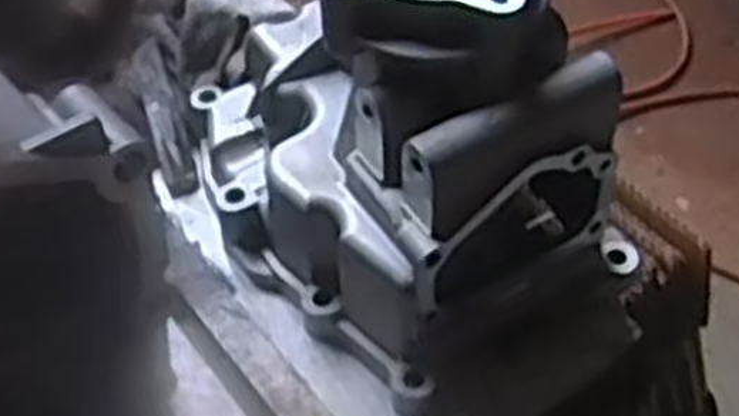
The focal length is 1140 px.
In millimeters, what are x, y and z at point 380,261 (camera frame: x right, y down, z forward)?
(6, 25, 549)

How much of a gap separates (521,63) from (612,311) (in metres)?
0.172

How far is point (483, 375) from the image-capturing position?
58.6 cm

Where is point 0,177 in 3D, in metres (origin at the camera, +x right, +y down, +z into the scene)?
(-0.125, -0.011, 0.393)

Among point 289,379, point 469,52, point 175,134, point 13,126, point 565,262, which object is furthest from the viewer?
point 175,134

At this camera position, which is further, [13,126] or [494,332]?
[494,332]

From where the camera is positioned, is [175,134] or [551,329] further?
[175,134]

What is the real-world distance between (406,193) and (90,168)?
0.526 feet

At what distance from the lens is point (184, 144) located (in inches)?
26.57

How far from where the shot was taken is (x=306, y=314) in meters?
0.599

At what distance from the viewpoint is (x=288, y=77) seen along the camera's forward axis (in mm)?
632

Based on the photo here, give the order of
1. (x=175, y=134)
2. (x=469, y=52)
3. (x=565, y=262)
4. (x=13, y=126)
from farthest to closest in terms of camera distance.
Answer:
(x=175, y=134), (x=565, y=262), (x=469, y=52), (x=13, y=126)

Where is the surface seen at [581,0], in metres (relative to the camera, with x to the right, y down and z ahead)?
(0.303, -0.296, 1.609)

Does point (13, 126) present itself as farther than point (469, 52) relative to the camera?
No

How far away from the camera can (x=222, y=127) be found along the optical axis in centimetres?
66.3

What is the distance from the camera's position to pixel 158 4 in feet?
2.444

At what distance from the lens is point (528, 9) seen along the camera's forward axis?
49.4 cm

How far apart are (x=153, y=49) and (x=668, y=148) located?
2.843ft

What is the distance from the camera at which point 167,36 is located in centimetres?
70.4

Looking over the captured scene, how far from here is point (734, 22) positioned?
1584 mm

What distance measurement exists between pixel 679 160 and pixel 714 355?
27.6 centimetres

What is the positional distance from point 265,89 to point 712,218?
0.832m
